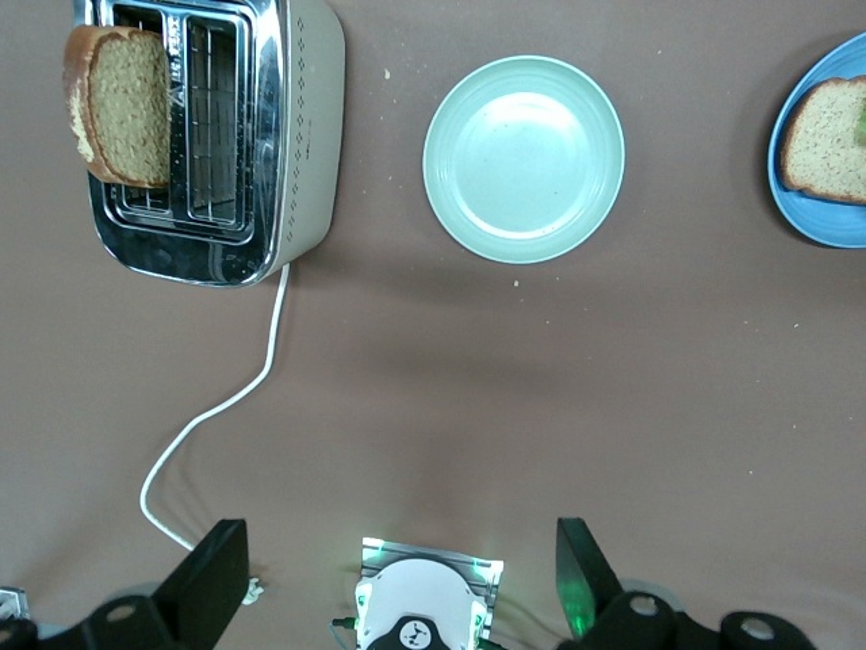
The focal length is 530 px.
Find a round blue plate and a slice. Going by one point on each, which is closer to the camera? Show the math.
Round blue plate: pixel (524, 148), depth ≈ 53.0 cm
Slice: pixel (115, 67), depth ≈ 34.5 cm
Compare the depths: 34.5 < 53.0
Answer: slice
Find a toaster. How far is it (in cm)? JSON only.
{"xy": [257, 67], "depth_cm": 36.2}
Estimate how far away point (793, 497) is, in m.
0.648
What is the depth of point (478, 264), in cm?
58.1
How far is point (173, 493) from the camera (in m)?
0.725
